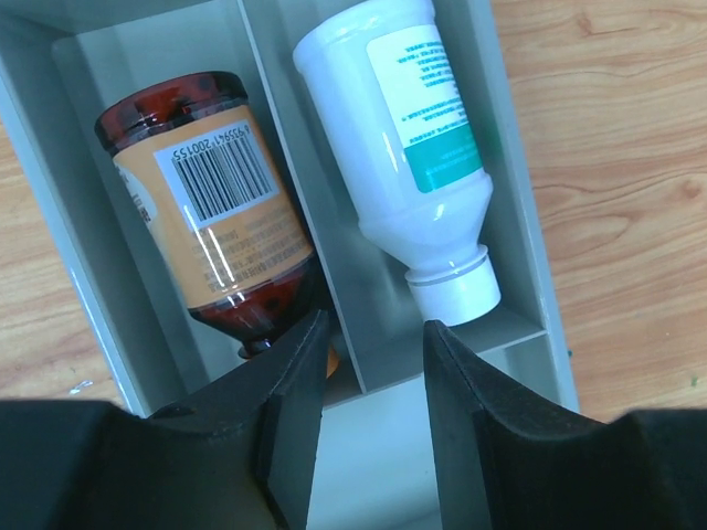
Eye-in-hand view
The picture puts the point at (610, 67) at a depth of 18.4 centimetres.
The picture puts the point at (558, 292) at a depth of 19.6 centimetres.
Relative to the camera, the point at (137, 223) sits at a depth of 17.3 centimetres.
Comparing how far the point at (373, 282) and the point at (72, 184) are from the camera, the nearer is the point at (72, 184).
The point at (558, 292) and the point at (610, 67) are 9.2 centimetres apart.
